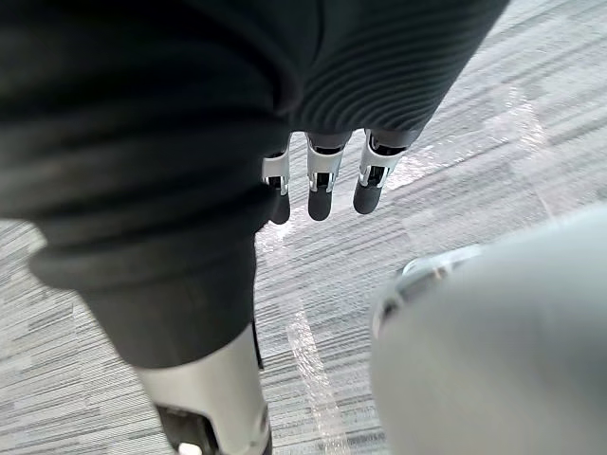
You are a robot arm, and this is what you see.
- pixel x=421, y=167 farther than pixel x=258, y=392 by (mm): 463
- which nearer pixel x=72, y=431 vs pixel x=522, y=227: pixel x=522, y=227
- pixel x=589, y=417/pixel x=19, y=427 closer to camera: pixel x=589, y=417
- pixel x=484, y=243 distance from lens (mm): 489
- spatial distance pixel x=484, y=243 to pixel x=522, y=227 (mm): 62
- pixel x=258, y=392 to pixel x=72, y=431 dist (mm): 1053
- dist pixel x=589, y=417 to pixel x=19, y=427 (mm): 1341
